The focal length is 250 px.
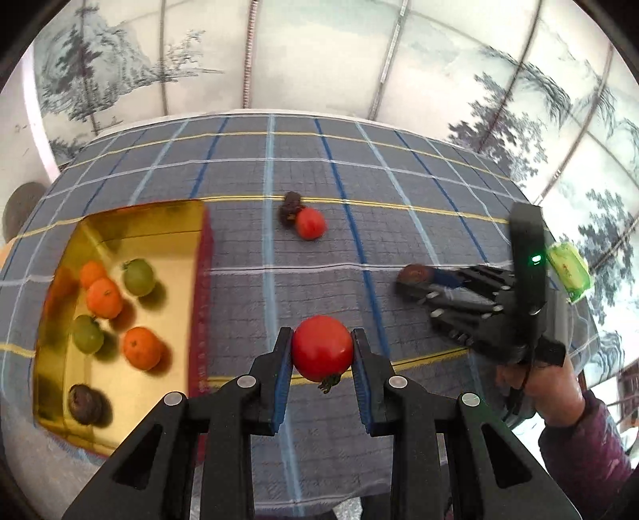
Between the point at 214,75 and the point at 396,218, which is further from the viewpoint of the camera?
the point at 214,75

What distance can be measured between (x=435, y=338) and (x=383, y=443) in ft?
0.390

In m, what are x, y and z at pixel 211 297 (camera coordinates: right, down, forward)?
(-0.103, 0.026, 0.215)

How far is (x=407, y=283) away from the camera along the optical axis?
23.6 cm

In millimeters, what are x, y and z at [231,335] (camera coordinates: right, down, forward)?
(-77, 57, 198)

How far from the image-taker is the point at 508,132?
687 millimetres

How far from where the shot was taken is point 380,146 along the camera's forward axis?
46.5cm

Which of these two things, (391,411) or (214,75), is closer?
(391,411)

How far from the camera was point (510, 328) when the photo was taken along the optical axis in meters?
0.141

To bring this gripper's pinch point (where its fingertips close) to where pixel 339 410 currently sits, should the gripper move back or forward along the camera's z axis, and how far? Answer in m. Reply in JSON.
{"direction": "forward", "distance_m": 0.045}

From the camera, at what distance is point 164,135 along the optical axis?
0.391 m

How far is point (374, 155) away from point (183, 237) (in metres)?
0.369

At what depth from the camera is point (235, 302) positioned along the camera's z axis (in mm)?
217

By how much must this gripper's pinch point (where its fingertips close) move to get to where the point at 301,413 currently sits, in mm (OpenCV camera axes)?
(-15, 78, 40)

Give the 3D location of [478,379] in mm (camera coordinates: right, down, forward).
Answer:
(169, 117, 204)

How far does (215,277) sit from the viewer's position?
22.8cm

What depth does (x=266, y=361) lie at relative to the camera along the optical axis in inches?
3.48

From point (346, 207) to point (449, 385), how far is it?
9.83 inches

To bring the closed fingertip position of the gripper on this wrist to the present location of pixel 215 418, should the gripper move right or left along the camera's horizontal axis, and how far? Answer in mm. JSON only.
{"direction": "left", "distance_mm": 30}

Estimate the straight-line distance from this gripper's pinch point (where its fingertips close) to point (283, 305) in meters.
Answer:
0.099

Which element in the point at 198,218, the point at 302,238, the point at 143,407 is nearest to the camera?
the point at 143,407

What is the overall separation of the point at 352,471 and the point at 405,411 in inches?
5.73

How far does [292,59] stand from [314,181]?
66.9cm

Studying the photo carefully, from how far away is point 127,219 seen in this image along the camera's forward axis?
21.1 cm

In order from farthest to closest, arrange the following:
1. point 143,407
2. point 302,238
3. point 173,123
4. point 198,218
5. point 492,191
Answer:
point 492,191 > point 173,123 > point 302,238 > point 198,218 > point 143,407

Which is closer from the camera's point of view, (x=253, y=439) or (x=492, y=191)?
(x=253, y=439)

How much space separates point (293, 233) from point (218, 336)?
0.463 feet
